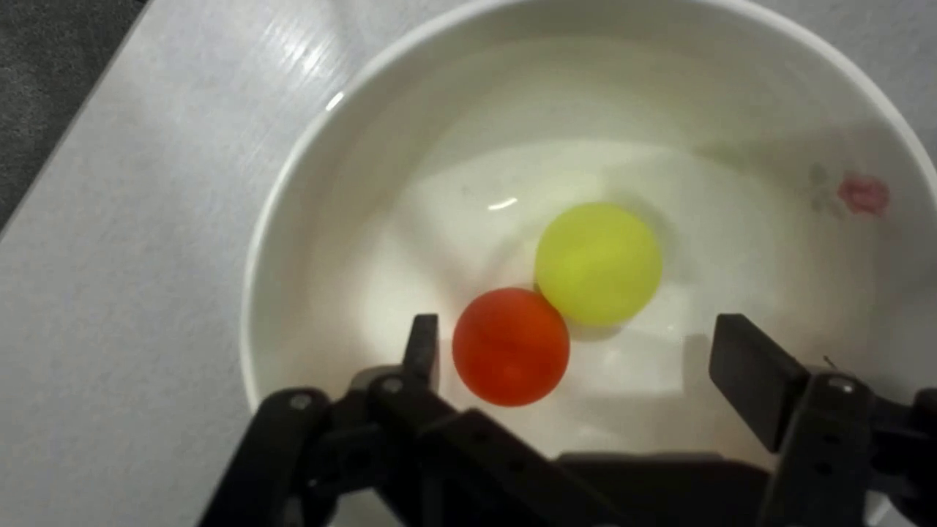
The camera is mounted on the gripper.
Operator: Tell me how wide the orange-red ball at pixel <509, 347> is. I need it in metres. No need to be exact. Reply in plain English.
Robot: To fit around the orange-red ball at pixel <509, 347>, the fingers should spread 0.04 m.
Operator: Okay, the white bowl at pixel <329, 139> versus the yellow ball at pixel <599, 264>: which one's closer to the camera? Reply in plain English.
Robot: Out of the white bowl at pixel <329, 139> and the yellow ball at pixel <599, 264>, closest to the camera is the white bowl.
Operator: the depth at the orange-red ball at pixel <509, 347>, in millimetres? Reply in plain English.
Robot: From the lens, the orange-red ball at pixel <509, 347> is about 170 mm away.
